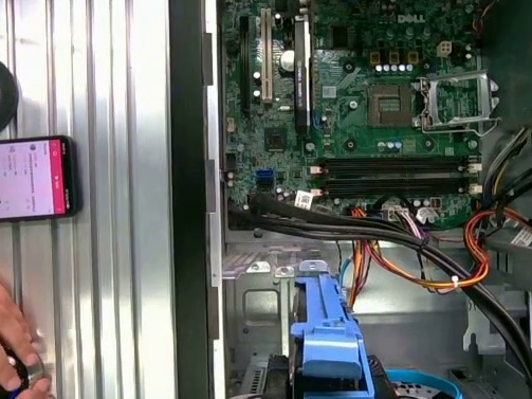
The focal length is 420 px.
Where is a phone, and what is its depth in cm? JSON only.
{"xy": [19, 180], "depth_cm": 40.2}
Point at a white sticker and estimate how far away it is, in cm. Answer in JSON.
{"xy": [304, 197], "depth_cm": 33.3}
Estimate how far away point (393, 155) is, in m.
0.402
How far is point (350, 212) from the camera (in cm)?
38.8
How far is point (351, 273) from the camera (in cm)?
36.6
